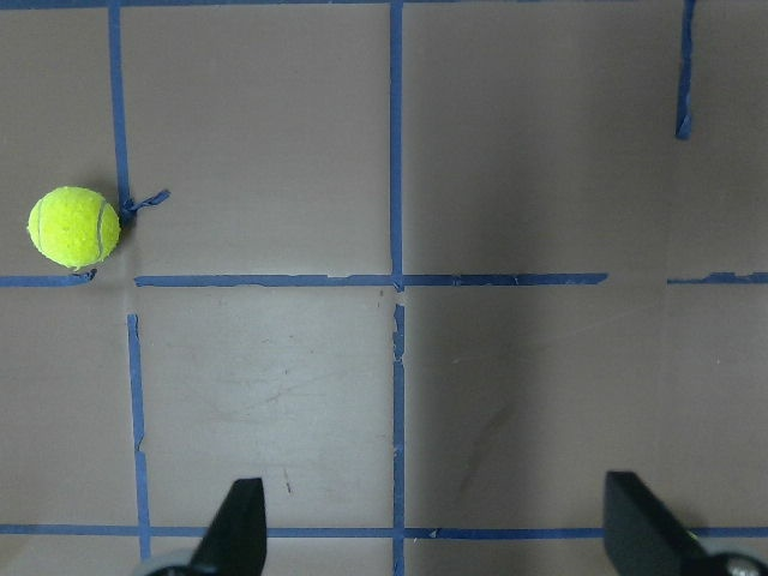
Would the gripper have to move left or right to meet the tennis ball at x=73, y=227?
A. right
B. left
B
Project the fingertip-to-tennis ball at x=73, y=227 vector onto the approach axis: how long is it?
A. 0.29 meters
B. 0.94 meters
C. 0.52 meters
A
Determine, in the wrist camera frame, whether the TCP must shift up or down to point straight at the tennis ball at x=73, y=227.
A. up
B. down
A
